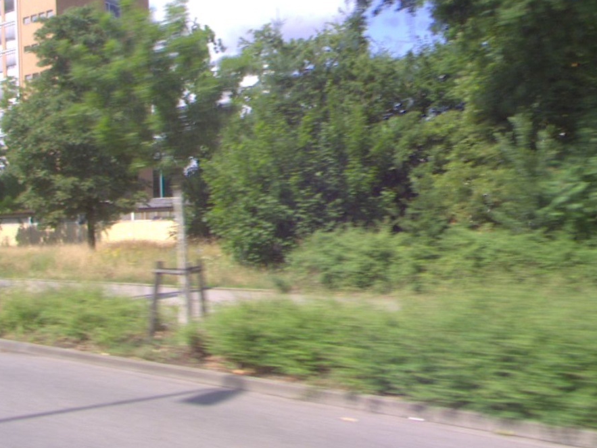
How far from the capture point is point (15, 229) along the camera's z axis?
50442mm

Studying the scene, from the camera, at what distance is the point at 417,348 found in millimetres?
5635

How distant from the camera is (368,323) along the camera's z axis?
6120 mm

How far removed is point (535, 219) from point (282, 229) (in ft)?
29.0

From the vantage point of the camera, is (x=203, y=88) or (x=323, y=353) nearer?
(x=323, y=353)

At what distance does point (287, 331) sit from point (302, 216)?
1260 centimetres

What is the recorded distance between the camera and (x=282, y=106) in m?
22.6

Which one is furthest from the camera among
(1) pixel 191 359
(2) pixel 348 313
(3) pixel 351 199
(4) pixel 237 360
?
(3) pixel 351 199

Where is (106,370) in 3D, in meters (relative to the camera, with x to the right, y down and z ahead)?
(-2.27, 1.67, 8.02)

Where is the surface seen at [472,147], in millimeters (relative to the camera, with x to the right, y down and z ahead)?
(6934, -2919, 26092)

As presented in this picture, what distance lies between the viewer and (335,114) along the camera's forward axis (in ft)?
75.9

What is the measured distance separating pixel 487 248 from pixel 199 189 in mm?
23873

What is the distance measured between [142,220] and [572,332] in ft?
130

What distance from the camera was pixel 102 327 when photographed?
9224 millimetres

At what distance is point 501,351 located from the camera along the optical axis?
5279 mm

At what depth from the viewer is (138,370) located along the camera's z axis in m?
8.00

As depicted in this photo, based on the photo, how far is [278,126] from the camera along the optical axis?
20497 mm

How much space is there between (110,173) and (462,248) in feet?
68.5

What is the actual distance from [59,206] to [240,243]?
1506cm

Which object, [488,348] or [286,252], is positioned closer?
[488,348]

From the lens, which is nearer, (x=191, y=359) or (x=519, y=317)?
(x=519, y=317)

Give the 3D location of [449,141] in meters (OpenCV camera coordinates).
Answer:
(5.56, -2.91, 23.97)

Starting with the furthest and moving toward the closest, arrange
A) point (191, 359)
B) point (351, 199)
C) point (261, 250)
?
point (351, 199), point (261, 250), point (191, 359)
